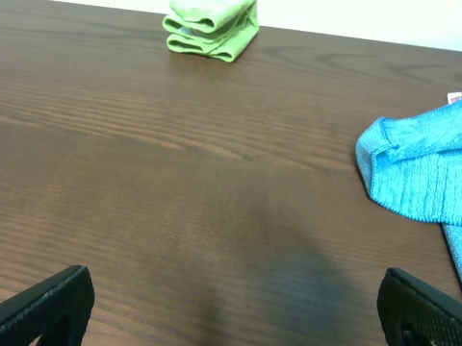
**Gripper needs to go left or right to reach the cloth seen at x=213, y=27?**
left

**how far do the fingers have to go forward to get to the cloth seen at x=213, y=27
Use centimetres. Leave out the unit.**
40.2

